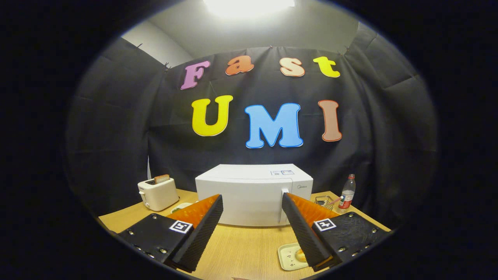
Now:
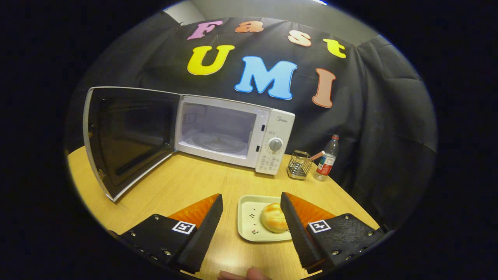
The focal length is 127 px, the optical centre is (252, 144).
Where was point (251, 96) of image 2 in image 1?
[264, 150]
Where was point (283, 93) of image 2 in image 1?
[294, 140]
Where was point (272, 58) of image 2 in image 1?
[273, 103]
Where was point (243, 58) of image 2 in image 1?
[245, 109]
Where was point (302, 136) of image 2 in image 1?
[321, 174]
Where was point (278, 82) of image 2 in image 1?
[286, 130]
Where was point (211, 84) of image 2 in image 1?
[222, 144]
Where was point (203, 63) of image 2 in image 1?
[207, 122]
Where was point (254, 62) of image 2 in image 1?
[257, 112]
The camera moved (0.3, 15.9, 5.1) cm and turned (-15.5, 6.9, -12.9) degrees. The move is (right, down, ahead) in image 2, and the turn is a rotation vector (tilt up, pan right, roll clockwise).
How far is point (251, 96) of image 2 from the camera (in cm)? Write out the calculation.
Match in image 1: (264, 150)
Lens distortion: too large to triangulate
Depth by eye ~ 67.1 cm
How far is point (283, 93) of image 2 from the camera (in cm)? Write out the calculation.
Match in image 1: (294, 140)
Lens distortion: too large to triangulate
Depth by eye ~ 65.4 cm
